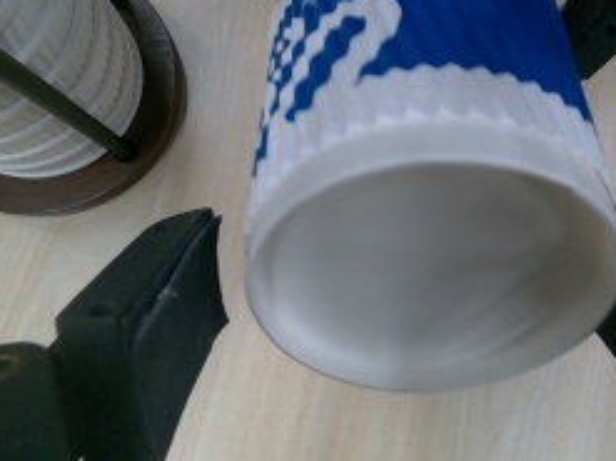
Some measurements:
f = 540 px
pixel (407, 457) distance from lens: 0.220 meters
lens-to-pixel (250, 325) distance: 0.224 meters
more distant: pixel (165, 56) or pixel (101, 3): Pixel (165, 56)
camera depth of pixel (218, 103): 0.234 meters
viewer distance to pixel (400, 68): 0.067 meters
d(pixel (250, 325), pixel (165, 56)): 0.115 meters
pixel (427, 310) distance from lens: 0.095 meters
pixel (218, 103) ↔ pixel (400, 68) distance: 0.178 meters
